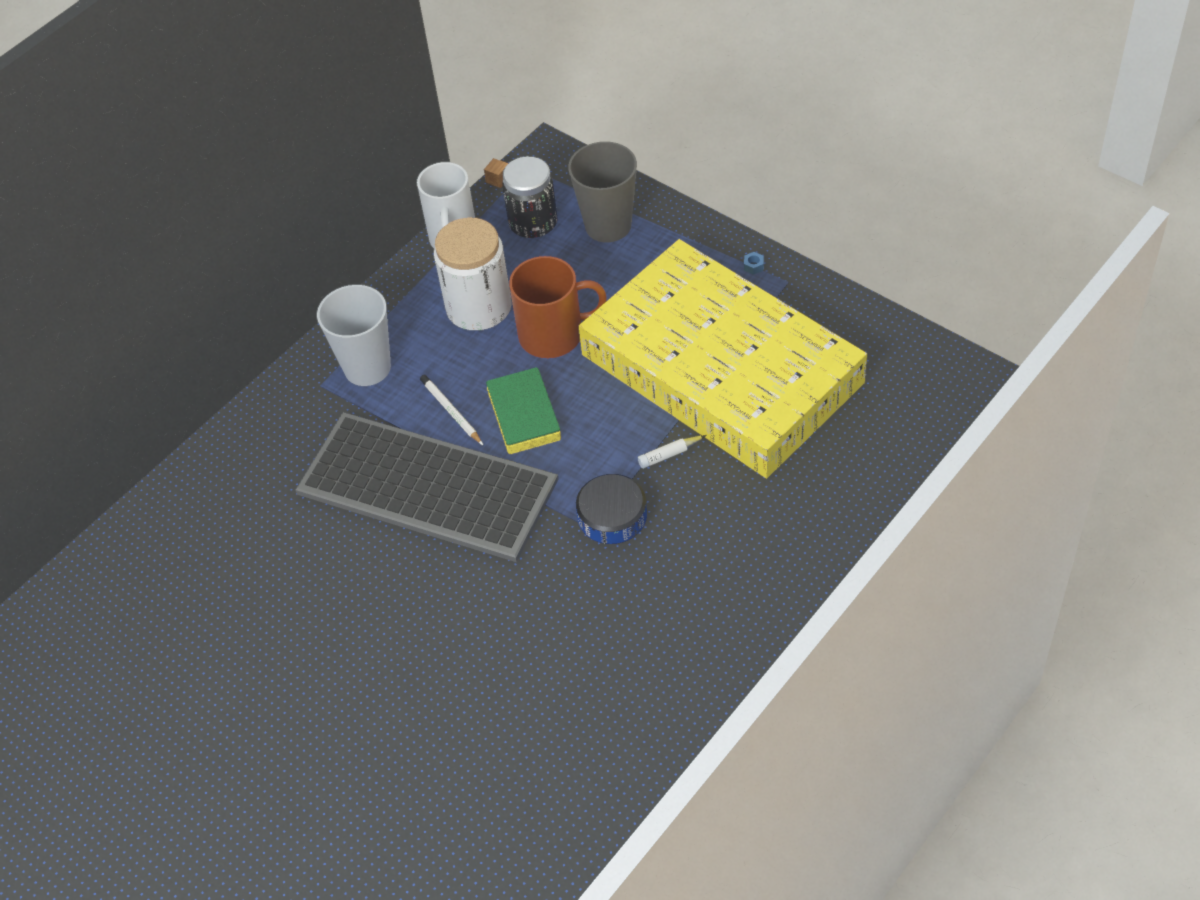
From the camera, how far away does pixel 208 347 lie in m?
2.55

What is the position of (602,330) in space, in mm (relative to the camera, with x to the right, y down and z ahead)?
(3, -153, 2201)

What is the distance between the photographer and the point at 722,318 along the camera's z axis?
7.213 feet

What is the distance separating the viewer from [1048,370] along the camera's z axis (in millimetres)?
1783

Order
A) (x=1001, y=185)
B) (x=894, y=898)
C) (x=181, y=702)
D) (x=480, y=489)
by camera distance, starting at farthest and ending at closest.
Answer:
(x=1001, y=185) → (x=894, y=898) → (x=480, y=489) → (x=181, y=702)

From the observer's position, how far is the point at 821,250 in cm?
329.5

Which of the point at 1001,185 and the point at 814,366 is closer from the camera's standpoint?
the point at 814,366

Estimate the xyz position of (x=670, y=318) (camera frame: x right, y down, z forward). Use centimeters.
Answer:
(9.0, -16.8, 220.5)

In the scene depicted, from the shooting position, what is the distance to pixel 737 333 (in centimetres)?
218.2

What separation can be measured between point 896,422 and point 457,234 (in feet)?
2.00

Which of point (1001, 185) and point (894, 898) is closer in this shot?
point (894, 898)

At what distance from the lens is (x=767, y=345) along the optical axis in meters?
2.17

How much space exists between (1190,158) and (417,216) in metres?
1.57

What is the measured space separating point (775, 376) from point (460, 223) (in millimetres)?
456

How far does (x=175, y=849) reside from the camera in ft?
6.17

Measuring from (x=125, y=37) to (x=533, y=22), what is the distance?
1.74 metres

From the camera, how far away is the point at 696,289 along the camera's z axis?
2.23 meters

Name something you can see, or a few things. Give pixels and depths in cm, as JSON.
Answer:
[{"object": "pencil", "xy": [450, 408], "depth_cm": 220.6}, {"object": "jar", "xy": [529, 197], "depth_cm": 232.3}]
